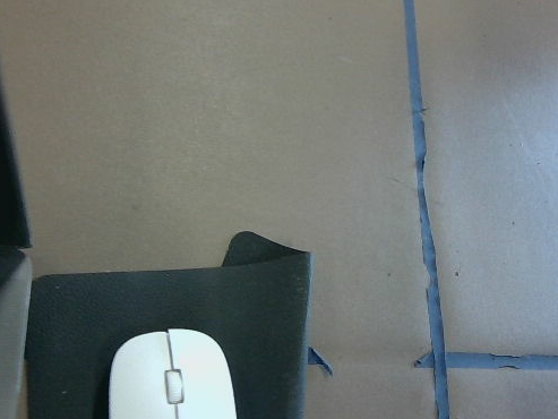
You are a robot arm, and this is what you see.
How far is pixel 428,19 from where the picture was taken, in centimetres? about 42.9cm
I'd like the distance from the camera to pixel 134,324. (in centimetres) about 26.3cm
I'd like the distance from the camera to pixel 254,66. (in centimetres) about 34.7cm
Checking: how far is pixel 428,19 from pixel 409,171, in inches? about 5.6in
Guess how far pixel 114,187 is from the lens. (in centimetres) about 28.4cm
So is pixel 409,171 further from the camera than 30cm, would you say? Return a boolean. true
